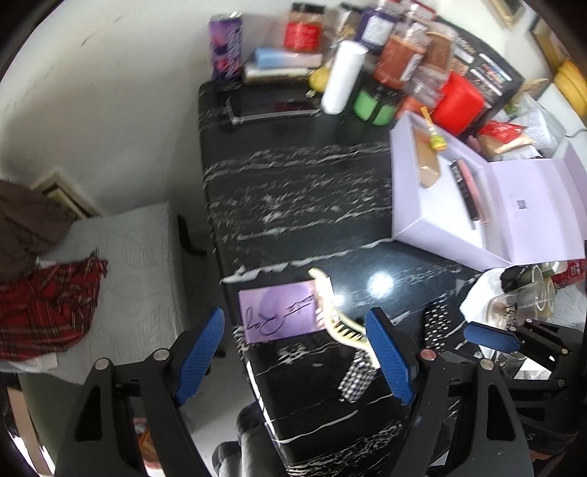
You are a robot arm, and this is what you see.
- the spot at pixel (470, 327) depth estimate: 0.14 m
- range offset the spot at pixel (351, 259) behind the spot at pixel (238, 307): 0.03 m
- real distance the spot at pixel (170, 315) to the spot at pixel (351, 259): 0.42 m
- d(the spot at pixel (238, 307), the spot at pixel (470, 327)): 0.22 m
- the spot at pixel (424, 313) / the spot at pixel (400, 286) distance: 0.05 m
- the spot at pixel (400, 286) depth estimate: 0.25 m
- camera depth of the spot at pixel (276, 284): 0.23 m
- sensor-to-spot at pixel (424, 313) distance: 0.24 m
